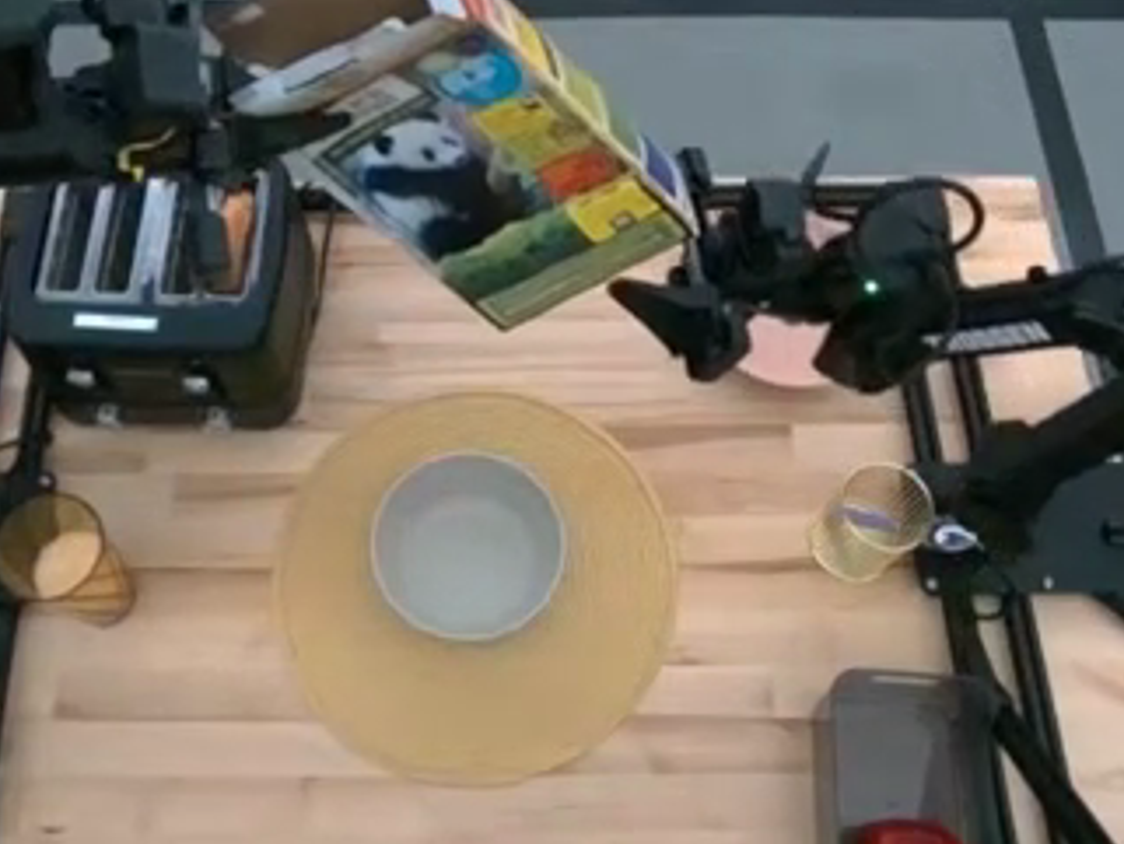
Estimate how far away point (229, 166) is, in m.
0.60
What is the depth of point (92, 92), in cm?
58.0
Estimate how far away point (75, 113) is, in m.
0.58
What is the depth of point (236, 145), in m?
0.59
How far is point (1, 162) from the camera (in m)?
0.58
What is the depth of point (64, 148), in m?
0.58
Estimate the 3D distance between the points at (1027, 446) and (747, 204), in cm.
31.2
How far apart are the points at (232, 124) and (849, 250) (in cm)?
44.0
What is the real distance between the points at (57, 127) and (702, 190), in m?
0.47
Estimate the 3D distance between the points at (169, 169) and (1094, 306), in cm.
57.1
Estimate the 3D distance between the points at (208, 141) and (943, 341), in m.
0.54
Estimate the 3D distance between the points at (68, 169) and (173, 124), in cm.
7.6
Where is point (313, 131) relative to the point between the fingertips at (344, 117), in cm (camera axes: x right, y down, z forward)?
-1.6, 1.0, -1.1
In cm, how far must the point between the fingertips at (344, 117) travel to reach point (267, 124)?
4.7
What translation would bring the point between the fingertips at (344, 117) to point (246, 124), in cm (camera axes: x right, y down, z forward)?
-4.9, 1.1, -3.3
